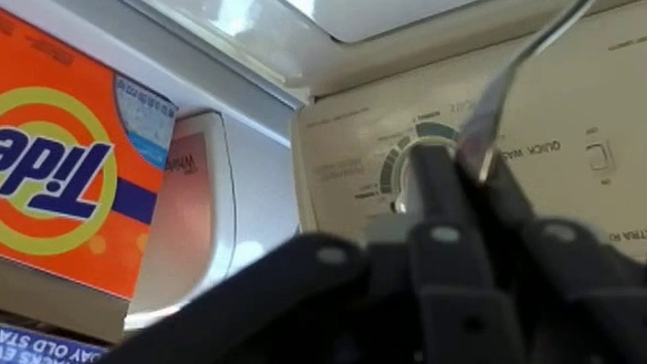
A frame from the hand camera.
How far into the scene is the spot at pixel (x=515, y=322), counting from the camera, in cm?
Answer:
10.1 centimetres
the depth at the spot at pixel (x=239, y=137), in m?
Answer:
0.767 metres
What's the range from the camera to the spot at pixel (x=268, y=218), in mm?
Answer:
799 millimetres
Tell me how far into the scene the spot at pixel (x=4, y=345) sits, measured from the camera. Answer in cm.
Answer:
58.8 centimetres
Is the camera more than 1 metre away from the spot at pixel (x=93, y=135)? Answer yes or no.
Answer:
no
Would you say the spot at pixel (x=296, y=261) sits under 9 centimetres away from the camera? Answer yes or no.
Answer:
no
